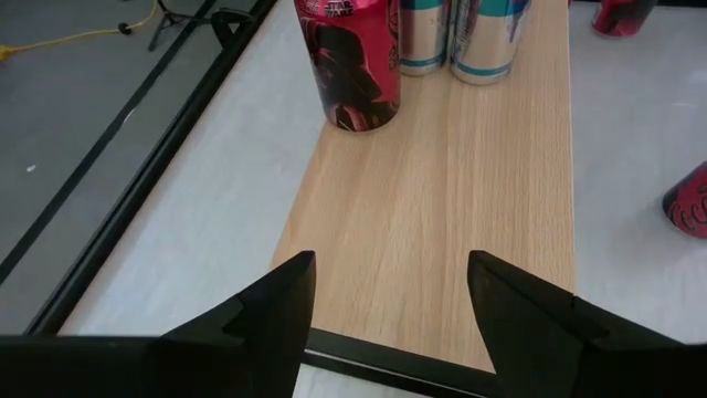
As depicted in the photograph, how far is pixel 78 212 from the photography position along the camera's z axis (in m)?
1.53

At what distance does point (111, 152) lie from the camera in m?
1.69

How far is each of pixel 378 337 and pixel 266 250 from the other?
0.768ft

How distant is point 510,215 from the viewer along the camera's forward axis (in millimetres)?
242

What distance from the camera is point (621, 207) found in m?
0.39

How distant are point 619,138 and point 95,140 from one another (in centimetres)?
208.3

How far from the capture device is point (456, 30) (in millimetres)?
278

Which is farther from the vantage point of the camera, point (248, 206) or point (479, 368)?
point (248, 206)

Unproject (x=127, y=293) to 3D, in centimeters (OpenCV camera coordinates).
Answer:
(-26.2, 10.4, 40.4)

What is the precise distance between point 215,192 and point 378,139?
10.54 inches

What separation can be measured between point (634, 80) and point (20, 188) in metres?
2.27

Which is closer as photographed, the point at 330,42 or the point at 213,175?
the point at 330,42

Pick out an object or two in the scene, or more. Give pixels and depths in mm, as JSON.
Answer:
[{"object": "shelf", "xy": [431, 210], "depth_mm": 251}]

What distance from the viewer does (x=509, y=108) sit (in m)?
0.29

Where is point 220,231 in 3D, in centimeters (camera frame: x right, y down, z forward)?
(-16.5, 3.5, 43.2)

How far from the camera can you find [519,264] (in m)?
0.22

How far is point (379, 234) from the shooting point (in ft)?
0.81

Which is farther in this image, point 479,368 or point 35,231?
point 35,231
